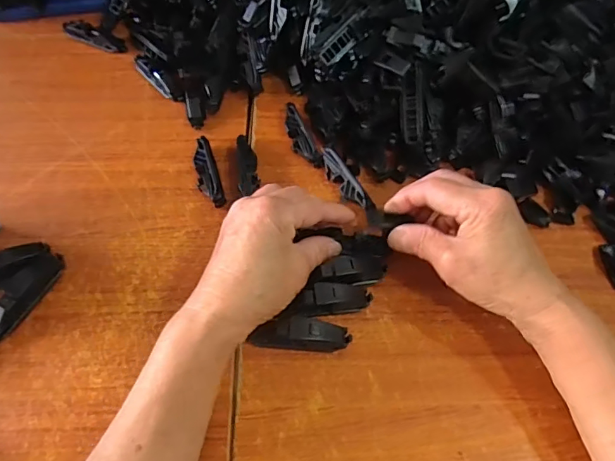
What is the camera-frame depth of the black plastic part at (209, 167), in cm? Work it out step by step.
Edge pixels: (197, 138), (216, 207)
True size parallel to the image plane ≈ 6.5 cm
Size in the image = √((216 − 197)² + (207 − 138)²) = 72 px
Focal length ≈ 480 px
Distance from the camera = focal length × true size / size in the image = 480 × 6.5 / 72 = 43.3 cm
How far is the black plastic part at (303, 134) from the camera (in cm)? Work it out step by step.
Edge pixels: (286, 103), (317, 167)
True size parallel to the image plane ≈ 6.8 cm
Size in the image = √((317 − 286)² + (167 − 103)²) = 71 px
Distance from the camera = focal length × true size / size in the image = 480 × 6.8 / 71 = 46.0 cm
